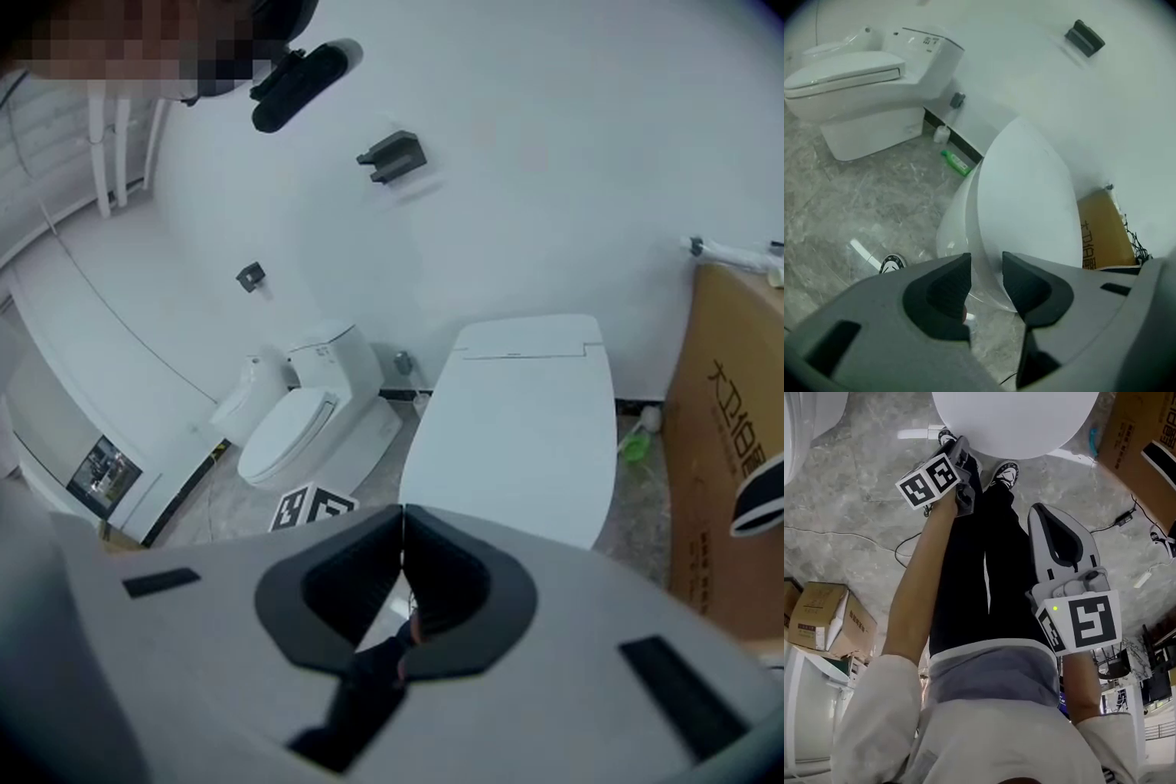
* **measured distance the surface at (242,336) to the lid at (521,422) (cm):** 237.8
* **the surface at (331,341) behind the surface at (510,206) (depth) (cm):** 36.1
* **the surface at (556,235) observed depth (cm):** 48.6
* **the lid at (521,422) depth (cm):** 39.5
* **distance camera to the surface at (226,247) (cm):** 121.9
